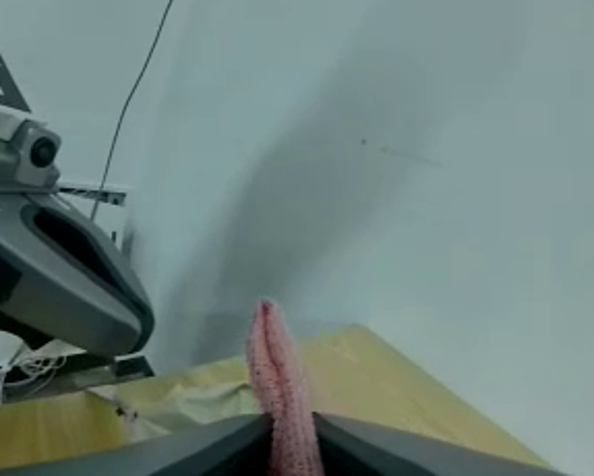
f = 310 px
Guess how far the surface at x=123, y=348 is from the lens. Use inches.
4.9

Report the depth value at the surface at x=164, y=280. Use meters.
0.851

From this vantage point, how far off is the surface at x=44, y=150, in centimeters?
14.7

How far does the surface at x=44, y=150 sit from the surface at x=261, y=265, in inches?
18.4

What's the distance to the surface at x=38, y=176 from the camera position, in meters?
0.148

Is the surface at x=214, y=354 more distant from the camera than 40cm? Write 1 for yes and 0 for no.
1

